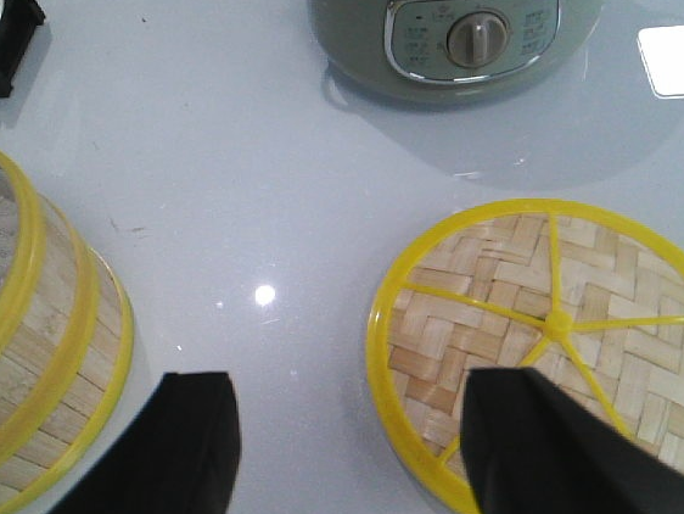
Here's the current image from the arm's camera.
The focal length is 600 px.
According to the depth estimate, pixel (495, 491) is 9 cm from the camera.
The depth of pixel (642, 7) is 53 cm.
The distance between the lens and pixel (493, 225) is 41 cm.
